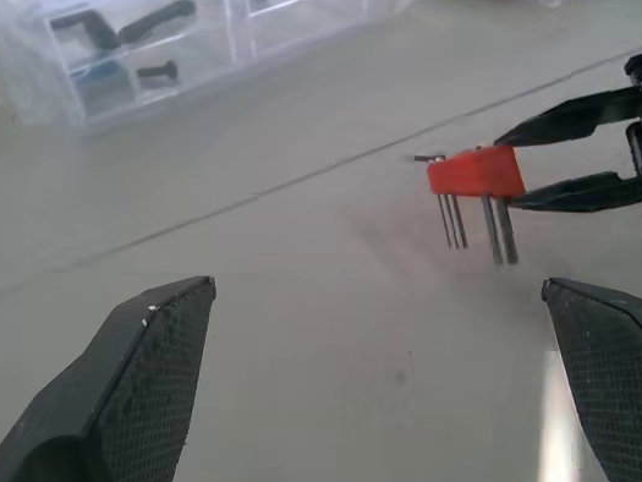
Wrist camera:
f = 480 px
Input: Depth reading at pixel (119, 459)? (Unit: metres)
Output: roughly 0.060 meters
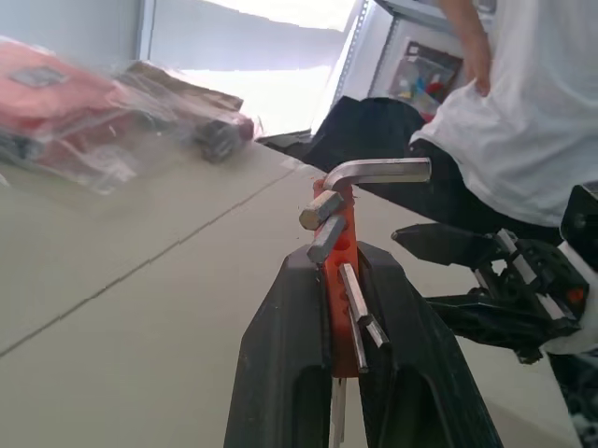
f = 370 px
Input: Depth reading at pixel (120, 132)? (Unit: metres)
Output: roughly 0.429 meters
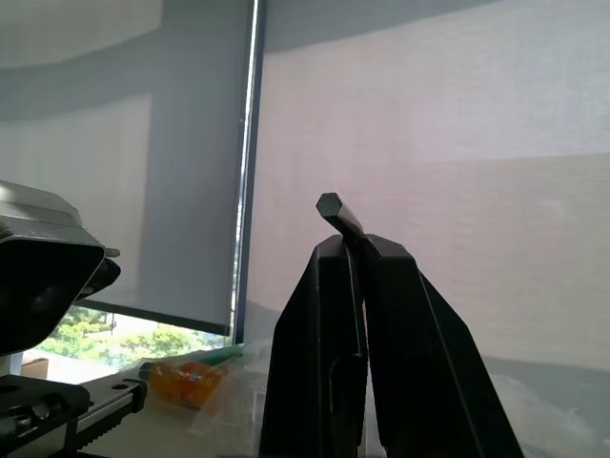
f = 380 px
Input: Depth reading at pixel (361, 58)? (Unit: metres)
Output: roughly 0.722 meters
